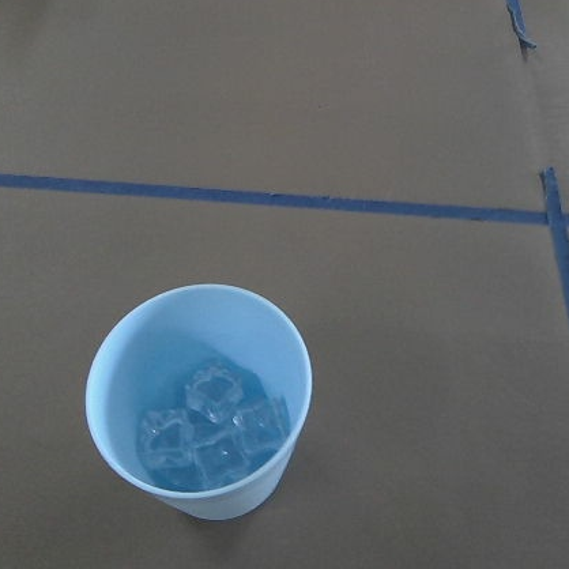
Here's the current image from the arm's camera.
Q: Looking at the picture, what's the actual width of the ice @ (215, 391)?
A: about 2 centimetres
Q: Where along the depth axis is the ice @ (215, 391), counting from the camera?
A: about 27 centimetres
